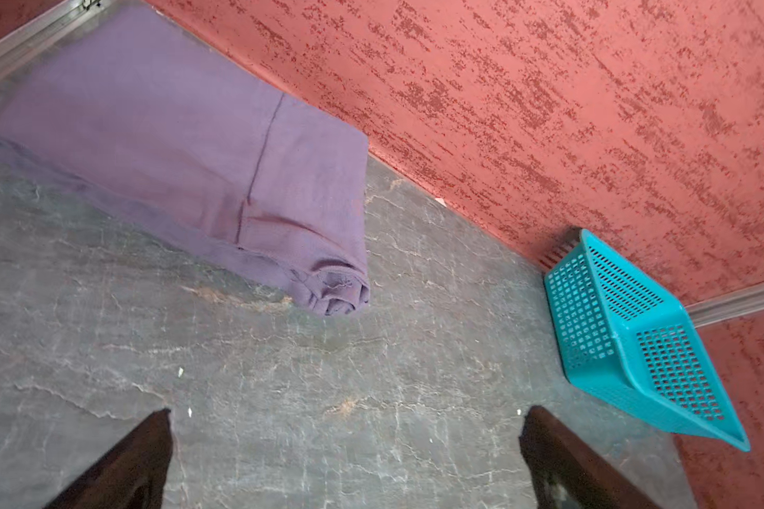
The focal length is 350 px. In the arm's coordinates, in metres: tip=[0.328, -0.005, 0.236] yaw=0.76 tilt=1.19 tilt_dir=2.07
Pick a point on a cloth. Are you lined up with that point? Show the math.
Cloth: pixel (136, 122)
Going straight down, the gripper lands at: (170, 477)
Offset right in the picture ≈ -0.109 m
Offset up in the picture ≈ 0.253 m
Picture right, in the arm's axes = (cos(yaw), sin(yaw)) = (cos(0.76), sin(0.76)) = (0.725, 0.689)
Picture up, in the arm's axes = (-sin(yaw), cos(yaw)) = (-0.689, 0.725)
Move = offset right * picture right + offset up * picture up = -0.109 * (0.725, 0.689) + 0.253 * (-0.689, 0.725) = (-0.253, 0.108) m
Target = tip + move = (0.328, -0.005) + (-0.253, 0.108) = (0.075, 0.103) m
Length of the move = sqrt((-0.253)^2 + 0.108^2) = 0.275 m
Lined up (within 0.02 m)? 0.275 >= 0.02, so no
